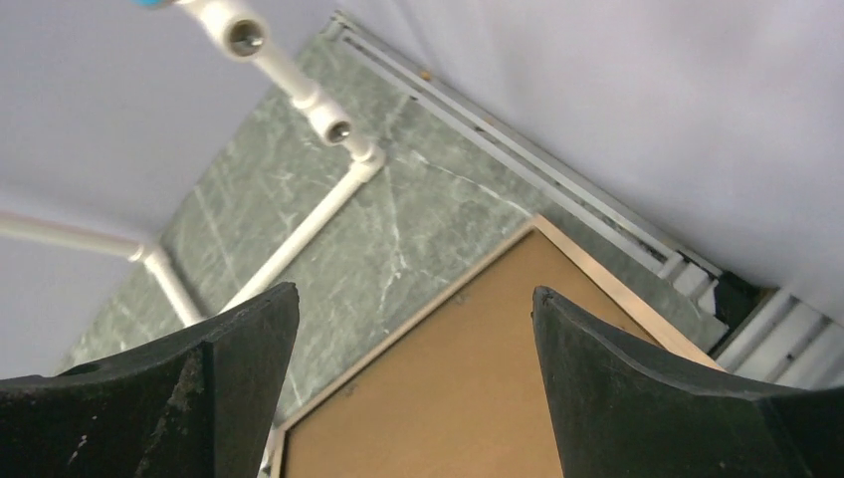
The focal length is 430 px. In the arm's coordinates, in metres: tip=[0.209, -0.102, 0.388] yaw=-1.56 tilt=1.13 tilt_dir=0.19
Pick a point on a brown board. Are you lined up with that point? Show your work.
Brown board: at (438, 413)
Where the gripper would land, going straight down: (542, 322)
Offset right in the picture ≈ -0.101 m
Offset up in the picture ≈ -0.094 m
Picture right, in the arm's axes = (cos(yaw), sin(yaw)) = (cos(-1.56), sin(-1.56)) = (0.011, -1.000)
Picture up, in the arm's axes = (-sin(yaw), cos(yaw)) = (1.000, 0.011)
Move = offset right * picture right + offset up * picture up = -0.101 * (0.011, -1.000) + (-0.094) * (1.000, 0.011) = (-0.095, 0.100) m
New position = tip + move = (0.209, -0.102) + (-0.095, 0.100) = (0.114, -0.002) m
Distance to move = sqrt((-0.095)^2 + 0.100^2) = 0.138 m
Lined up (within 0.02 m)? 0.138 >= 0.02, so no
